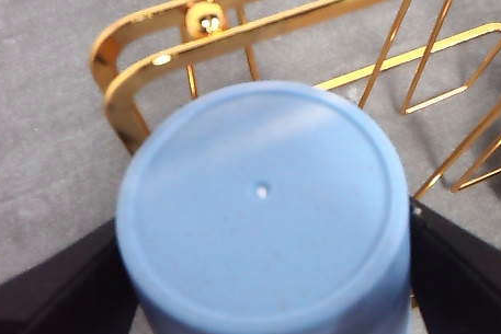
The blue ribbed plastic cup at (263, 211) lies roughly 44 millimeters from the fingertips.
